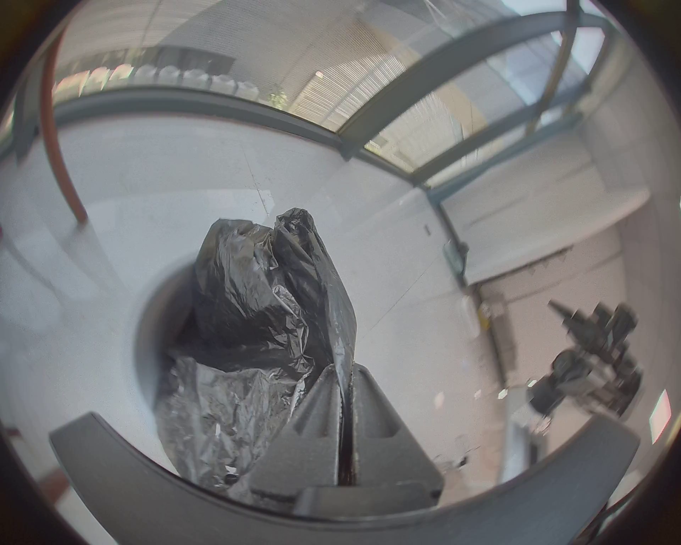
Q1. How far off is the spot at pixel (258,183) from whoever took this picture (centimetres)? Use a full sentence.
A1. From the lens, the spot at pixel (258,183) is about 51.1 centimetres away.

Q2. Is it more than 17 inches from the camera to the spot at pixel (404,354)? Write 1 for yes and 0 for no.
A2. 1

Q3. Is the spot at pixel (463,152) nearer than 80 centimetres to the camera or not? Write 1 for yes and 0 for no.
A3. 0

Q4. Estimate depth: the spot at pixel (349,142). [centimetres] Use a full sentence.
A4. From where the picture was taken, the spot at pixel (349,142) is about 86.3 centimetres away.

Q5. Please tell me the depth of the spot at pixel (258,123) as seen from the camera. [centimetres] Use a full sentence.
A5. In this image, the depth of the spot at pixel (258,123) is roughly 57.8 centimetres.

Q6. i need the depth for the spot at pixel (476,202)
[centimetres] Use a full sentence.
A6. The estimated depth of the spot at pixel (476,202) from the camera is 177.6 centimetres.

